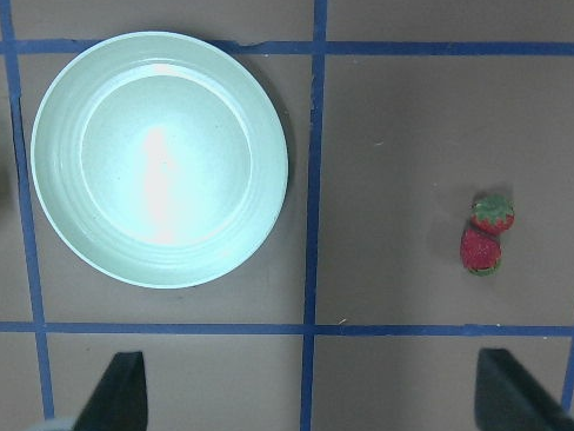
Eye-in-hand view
Input: By how much should the gripper move forward to bring its tips level with the strawberry at (492, 217)?
A) 28.0 centimetres B) 227.7 centimetres C) 56.3 centimetres D) 113.3 centimetres
Output: A) 28.0 centimetres
Input: If I'm the end effector, what's the offset to the plate at (160, 150) from my fingertips?
A) 10.6 centimetres right, 4.1 centimetres down and 29.2 centimetres forward B) 10.6 centimetres left, 4.1 centimetres up and 29.2 centimetres forward C) 10.6 centimetres right, 4.1 centimetres up and 29.2 centimetres forward D) 10.6 centimetres left, 4.1 centimetres down and 29.2 centimetres forward
Output: B) 10.6 centimetres left, 4.1 centimetres up and 29.2 centimetres forward
Input: Could you work out how far sideways the hand needs to shift to line up with the strawberry at (492, 217)?
A) 15.6 centimetres left B) 15.6 centimetres right
Output: B) 15.6 centimetres right
